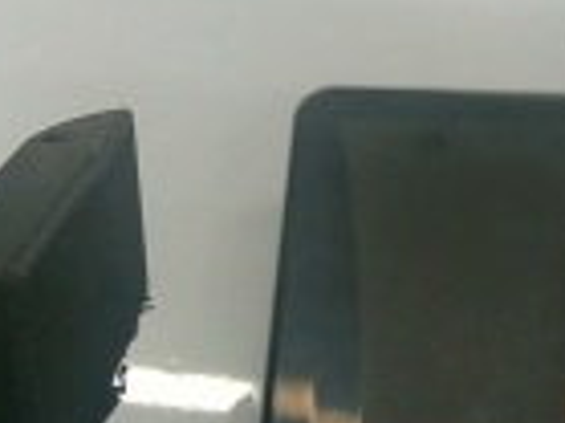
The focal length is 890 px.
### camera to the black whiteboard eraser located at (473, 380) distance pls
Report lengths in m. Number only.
0.109

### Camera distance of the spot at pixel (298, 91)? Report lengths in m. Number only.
0.177

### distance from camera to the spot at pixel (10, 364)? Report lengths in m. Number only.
0.073

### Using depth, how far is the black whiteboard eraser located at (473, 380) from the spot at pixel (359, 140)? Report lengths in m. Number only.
0.038

